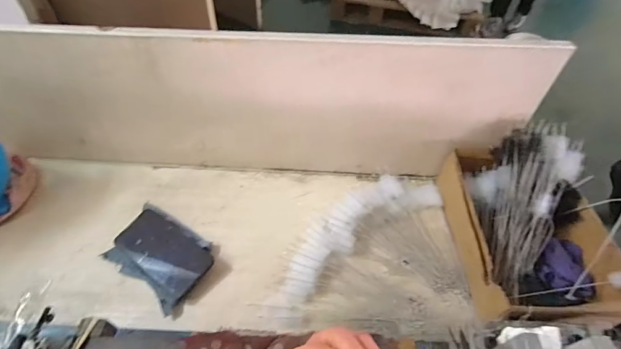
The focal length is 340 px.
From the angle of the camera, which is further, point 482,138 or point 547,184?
point 482,138

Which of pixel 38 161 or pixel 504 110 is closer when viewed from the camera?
pixel 504 110

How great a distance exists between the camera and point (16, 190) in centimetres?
60.1

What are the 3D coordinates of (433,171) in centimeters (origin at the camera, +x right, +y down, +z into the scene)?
(23.2, -0.6, 64.7)

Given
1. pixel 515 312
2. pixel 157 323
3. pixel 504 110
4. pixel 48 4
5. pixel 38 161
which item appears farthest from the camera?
pixel 48 4

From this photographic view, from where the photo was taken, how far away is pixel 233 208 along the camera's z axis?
622mm

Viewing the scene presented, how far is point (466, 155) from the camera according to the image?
1.954ft

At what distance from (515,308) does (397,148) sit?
31.2 centimetres

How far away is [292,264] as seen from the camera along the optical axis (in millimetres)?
533

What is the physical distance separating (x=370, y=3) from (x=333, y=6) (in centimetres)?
27.0

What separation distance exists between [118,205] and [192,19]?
1.668 meters

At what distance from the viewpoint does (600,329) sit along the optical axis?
0.413 meters

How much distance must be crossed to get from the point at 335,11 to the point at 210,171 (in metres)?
2.262

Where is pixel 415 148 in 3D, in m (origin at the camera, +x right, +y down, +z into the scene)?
(0.191, -0.047, 0.627)

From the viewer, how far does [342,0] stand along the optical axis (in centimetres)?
250.7

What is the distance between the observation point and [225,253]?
0.561 metres

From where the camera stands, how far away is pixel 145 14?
173.5 cm

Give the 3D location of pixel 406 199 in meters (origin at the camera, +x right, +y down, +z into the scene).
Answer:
(0.175, 0.046, 0.627)

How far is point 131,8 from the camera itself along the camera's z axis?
1658 mm

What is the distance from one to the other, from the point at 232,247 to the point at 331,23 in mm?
2420

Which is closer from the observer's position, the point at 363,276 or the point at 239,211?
the point at 363,276

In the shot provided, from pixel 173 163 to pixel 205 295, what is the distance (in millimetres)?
282

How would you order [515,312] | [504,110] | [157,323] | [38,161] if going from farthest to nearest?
1. [38,161]
2. [504,110]
3. [157,323]
4. [515,312]
